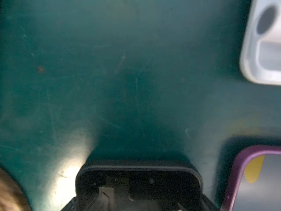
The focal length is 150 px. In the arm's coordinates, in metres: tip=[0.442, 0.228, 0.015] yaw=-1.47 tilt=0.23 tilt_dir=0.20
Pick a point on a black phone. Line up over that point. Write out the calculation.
Black phone: at (139, 192)
Spot straight below the gripper: (133, 204)
Gap right in the picture: about 0.003 m
Gap up in the picture: about 0.015 m
Picture right, in the arm's axes = (cos(yaw), sin(yaw)) = (cos(-1.47), sin(-1.47)) = (0.101, -0.995)
Picture up, in the arm's axes = (-sin(yaw), cos(yaw)) = (0.995, 0.101)
Move = gap right * picture right + gap up * picture up = 0.003 * (0.101, -0.995) + 0.015 * (0.995, 0.101) = (0.015, -0.001) m
New position = tip + move = (0.442, 0.228) + (0.015, -0.001) = (0.457, 0.227) m
Distance to move = sqrt(0.015^2 + (-0.001)^2) = 0.015 m
Lined up to begin with (within 0.02 m)? 0.015 < 0.02, so yes
